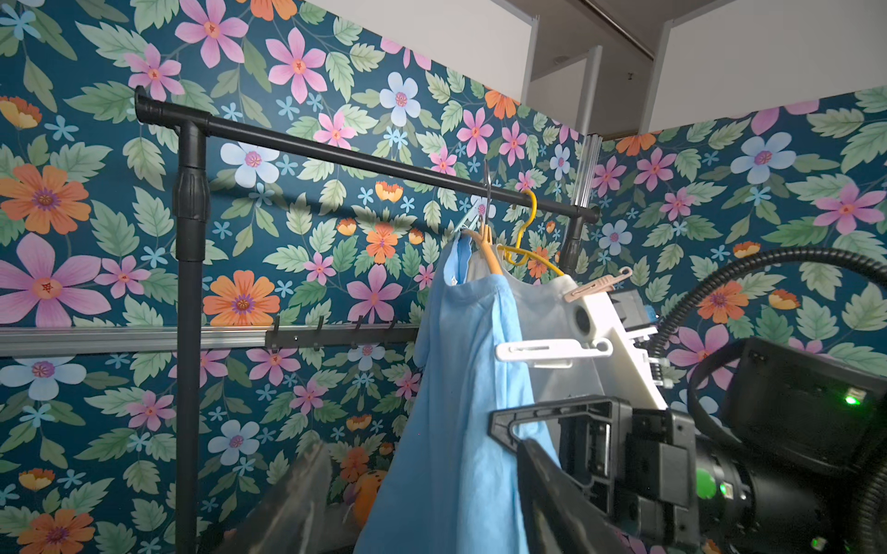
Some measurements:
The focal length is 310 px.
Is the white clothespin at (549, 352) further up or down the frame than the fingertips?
In the frame, the white clothespin at (549, 352) appears further up.

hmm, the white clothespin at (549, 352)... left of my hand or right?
Confirmed: right.

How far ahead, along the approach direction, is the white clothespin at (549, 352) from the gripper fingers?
Still 11.4 centimeters.

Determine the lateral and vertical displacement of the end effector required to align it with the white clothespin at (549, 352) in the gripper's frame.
The gripper should go 8.8 centimeters right and 5.7 centimeters down.

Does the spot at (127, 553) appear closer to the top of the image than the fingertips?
No.

